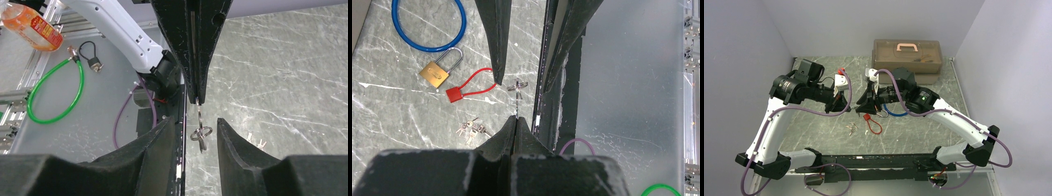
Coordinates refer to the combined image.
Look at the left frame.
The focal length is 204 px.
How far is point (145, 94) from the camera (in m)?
0.569
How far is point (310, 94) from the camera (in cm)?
51.0
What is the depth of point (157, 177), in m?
0.096
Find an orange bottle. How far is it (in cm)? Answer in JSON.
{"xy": [33, 27], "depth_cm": 63.7}
